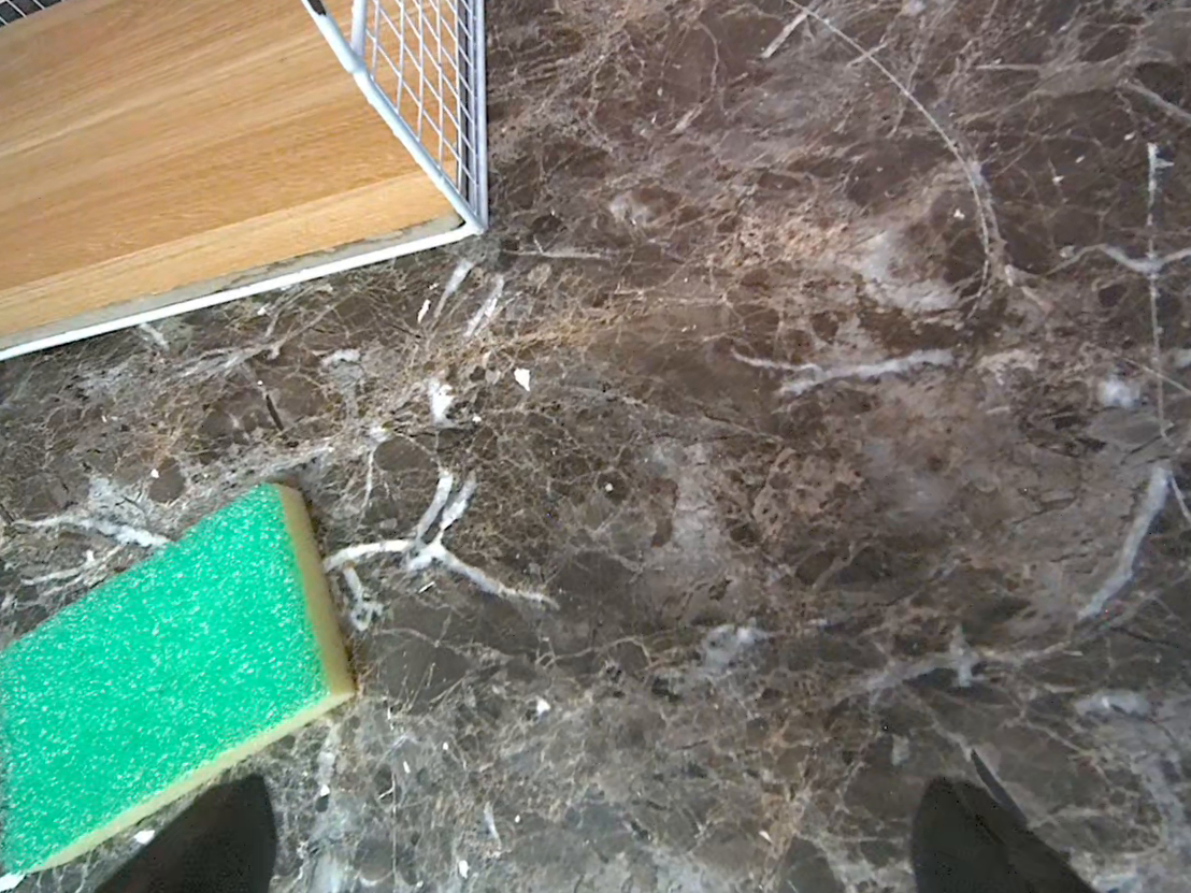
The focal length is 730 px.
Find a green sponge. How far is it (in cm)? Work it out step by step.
Location: (190, 664)
Endpoints: (1, 771), (324, 580)
Span in pixels = √((324 − 1)² + (771 − 580)²) = 375 px
Real span ≈ 12.0 cm
Distance from the camera = focal length × real span ÷ span in pixels = 730 × 12.0 ÷ 375 = 23.4 cm
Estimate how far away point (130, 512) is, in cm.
27.8
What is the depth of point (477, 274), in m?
0.265
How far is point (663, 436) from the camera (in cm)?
22.4
